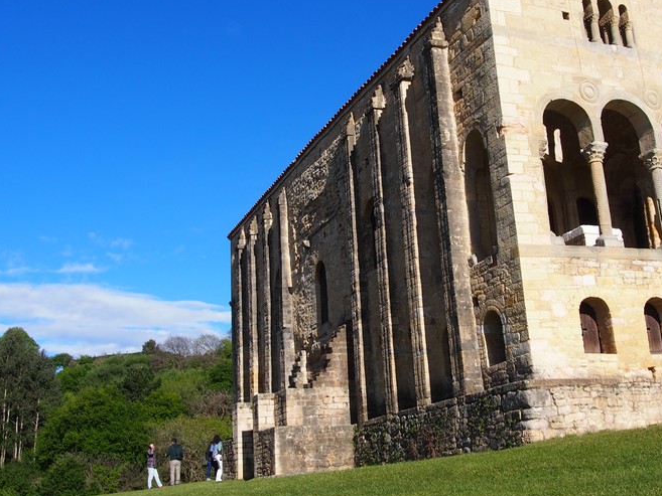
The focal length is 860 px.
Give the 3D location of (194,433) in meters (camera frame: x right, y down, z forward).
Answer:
(-8.41, 11.53, 54.98)

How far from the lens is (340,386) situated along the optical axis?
86.9ft

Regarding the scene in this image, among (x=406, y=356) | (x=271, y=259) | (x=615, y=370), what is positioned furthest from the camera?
(x=271, y=259)

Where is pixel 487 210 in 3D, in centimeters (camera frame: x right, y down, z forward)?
(414, -99, 2246)

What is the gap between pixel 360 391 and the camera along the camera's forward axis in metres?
25.4

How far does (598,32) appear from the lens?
21344mm

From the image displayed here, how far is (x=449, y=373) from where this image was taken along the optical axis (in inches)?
880

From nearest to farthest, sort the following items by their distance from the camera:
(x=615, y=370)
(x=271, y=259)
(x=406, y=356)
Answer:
(x=615, y=370) < (x=406, y=356) < (x=271, y=259)

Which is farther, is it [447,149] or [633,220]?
[633,220]

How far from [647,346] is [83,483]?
116ft

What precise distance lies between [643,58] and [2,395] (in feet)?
184

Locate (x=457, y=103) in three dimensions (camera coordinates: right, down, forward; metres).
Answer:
(3.22, -3.68, 21.43)

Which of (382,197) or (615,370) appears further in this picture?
(382,197)

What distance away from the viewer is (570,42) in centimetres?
2081

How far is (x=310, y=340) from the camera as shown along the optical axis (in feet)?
104

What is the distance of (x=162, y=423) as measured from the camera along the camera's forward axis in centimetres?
6393

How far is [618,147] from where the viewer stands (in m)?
24.8

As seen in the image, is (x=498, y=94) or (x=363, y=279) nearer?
(x=498, y=94)

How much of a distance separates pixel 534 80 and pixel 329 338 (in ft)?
37.0

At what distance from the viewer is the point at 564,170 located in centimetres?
2441

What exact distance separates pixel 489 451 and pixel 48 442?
52877 mm

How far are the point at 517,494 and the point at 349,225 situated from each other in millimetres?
17449

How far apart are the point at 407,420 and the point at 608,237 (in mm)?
6701
